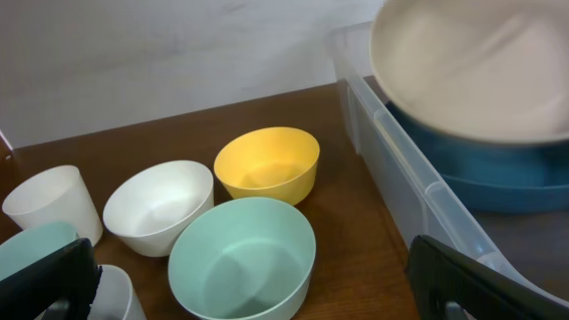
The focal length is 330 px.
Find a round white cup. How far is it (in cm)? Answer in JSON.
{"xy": [41, 208], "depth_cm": 30.5}
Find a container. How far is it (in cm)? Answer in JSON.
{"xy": [267, 163], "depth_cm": 42.6}
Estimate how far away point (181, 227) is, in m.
0.30
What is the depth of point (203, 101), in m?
0.64
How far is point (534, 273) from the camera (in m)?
0.24
